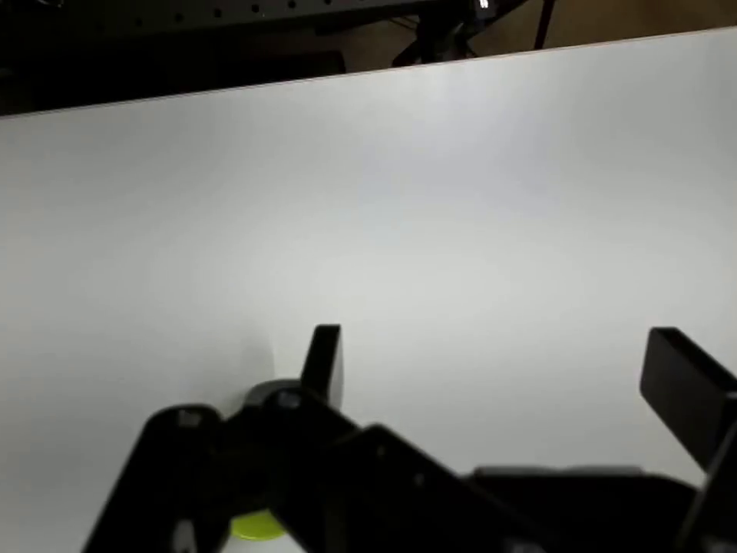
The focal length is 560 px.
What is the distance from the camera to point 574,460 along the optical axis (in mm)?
646

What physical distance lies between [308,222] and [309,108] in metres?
0.104

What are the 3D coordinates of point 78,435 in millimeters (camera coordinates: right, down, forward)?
(-259, 143, 516)

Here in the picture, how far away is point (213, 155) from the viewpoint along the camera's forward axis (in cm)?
50.6

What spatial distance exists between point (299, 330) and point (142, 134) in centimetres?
22.3

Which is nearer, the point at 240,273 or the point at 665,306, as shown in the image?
the point at 240,273

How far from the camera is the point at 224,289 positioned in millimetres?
526

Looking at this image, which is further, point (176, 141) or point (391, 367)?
point (391, 367)

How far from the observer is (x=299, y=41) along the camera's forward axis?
4.318 ft

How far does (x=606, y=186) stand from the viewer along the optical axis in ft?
1.955

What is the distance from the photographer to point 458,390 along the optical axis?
599mm

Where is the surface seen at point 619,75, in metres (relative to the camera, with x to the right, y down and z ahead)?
(0.262, -0.210, 0.579)

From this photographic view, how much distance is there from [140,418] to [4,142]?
260 millimetres

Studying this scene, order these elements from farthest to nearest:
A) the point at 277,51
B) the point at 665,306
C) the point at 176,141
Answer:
1. the point at 277,51
2. the point at 665,306
3. the point at 176,141

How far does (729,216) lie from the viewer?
0.635m

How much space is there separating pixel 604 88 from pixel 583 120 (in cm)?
4.0

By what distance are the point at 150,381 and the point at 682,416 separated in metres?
0.479

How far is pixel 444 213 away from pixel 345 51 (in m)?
0.923

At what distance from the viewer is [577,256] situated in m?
0.603

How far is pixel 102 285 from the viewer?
0.502 metres

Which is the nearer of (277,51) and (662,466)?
(662,466)

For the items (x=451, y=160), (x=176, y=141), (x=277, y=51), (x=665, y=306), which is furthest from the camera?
(x=277, y=51)

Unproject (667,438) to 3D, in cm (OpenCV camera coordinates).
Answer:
(36.2, 19.6, 66.8)
